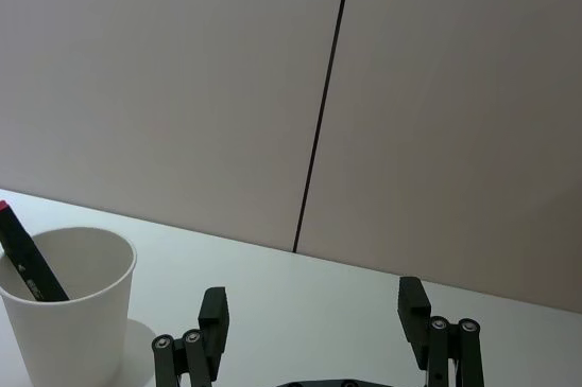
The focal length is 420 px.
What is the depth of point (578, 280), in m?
0.49
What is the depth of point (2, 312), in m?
0.38
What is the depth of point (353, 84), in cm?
43.1
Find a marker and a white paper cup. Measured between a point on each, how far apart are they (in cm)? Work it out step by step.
Marker: pixel (19, 246), depth ~ 28.6 cm
White paper cup: pixel (70, 340), depth ~ 27.9 cm
Gap in the image plane ~ 7.4 cm
Depth gap = 28.6 - 27.9 = 0.7 cm
Total distance = sqrt(gap in the image plane**2 + depth gap**2) = sqrt(7.4**2 + 0.7**2) = 7.4 cm
